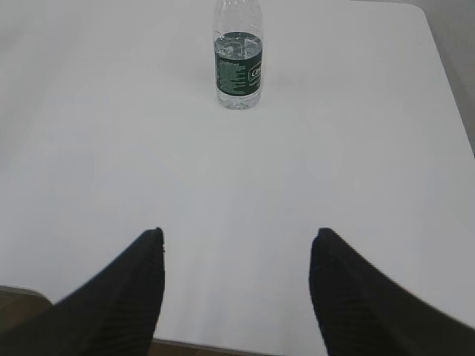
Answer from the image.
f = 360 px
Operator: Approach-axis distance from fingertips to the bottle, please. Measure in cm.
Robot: 33.5
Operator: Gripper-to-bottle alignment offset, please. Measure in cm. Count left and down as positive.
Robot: (-0.9, -0.9)
